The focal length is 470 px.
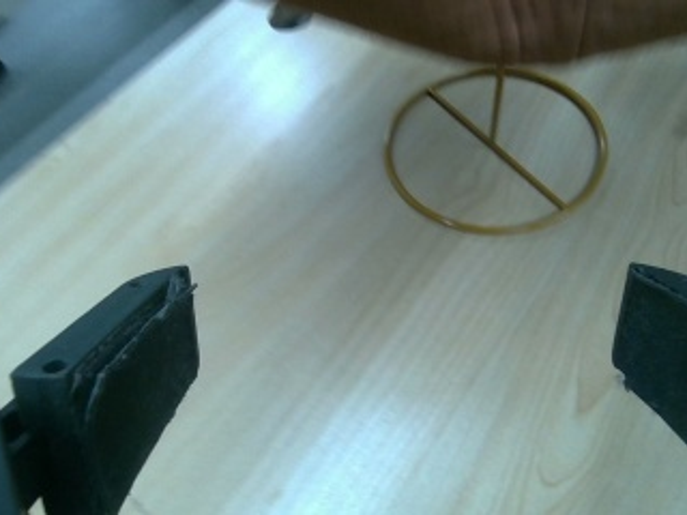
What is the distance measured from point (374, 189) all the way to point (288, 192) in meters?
0.07

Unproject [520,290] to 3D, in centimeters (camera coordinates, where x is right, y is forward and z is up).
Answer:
(10.8, 28.1, -2.0)

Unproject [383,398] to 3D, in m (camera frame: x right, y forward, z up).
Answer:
(0.023, 0.268, -0.081)

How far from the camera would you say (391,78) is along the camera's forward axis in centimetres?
39.4

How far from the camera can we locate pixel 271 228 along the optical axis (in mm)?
340

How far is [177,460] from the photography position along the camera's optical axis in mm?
273

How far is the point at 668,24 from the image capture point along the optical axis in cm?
23.2

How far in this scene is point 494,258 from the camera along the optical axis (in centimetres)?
29.6

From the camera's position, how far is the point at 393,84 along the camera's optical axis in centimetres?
39.0

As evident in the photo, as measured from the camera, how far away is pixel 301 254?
1.068 ft

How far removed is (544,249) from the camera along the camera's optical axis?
0.957 feet

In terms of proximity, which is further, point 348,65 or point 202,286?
point 348,65

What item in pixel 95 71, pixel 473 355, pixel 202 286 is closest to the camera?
pixel 473 355

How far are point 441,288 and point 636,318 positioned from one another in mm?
210

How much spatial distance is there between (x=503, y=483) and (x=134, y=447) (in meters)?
0.22

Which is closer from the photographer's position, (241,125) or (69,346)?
(69,346)

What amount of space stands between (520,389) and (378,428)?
0.08 metres

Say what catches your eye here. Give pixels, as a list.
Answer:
- gold wire stand (494, 149)
